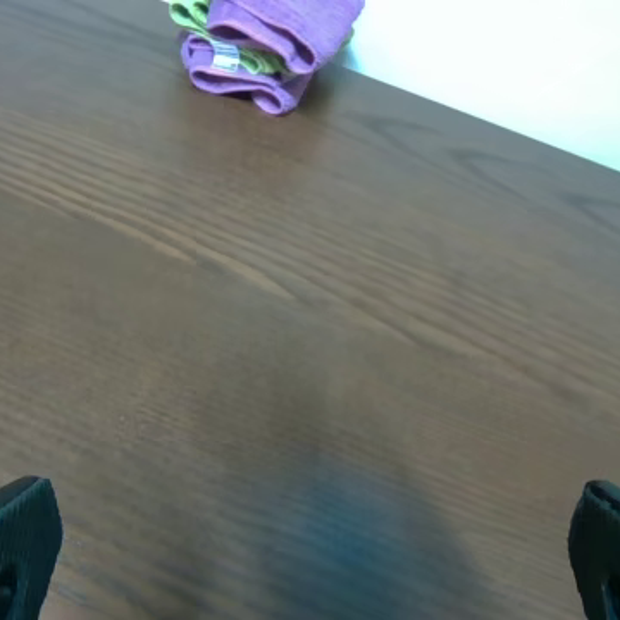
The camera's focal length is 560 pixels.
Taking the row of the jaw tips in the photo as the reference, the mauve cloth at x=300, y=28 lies above it.
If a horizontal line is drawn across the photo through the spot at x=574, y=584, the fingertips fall above it.
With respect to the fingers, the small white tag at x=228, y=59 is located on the left.
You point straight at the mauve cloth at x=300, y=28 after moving 0.9 centimeters left and 7.8 centimeters up.
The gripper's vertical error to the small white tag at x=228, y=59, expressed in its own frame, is 5.7 centimeters up.
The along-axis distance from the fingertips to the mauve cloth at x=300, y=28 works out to 39.4 centimeters.
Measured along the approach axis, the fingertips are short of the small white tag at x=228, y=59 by 41.4 centimeters.
